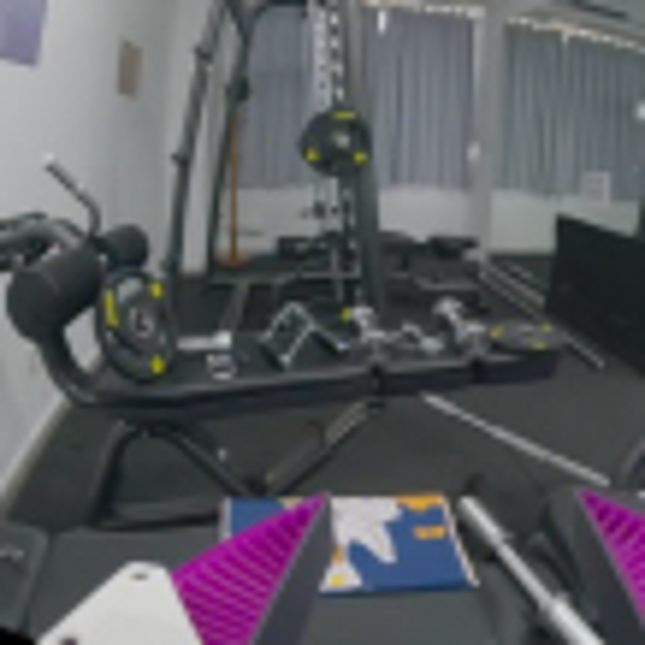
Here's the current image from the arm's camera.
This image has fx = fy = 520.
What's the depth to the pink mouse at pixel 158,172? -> This image doesn't seem to have a pink mouse in it.
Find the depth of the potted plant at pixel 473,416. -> I'd need a view that shows the potted plant, and this one doesn't.
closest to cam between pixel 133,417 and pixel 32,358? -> It looks like pixel 133,417 is nearer.
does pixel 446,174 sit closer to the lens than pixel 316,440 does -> No
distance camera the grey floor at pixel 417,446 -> About 1.93 metres from the camera.
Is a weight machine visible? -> Yes
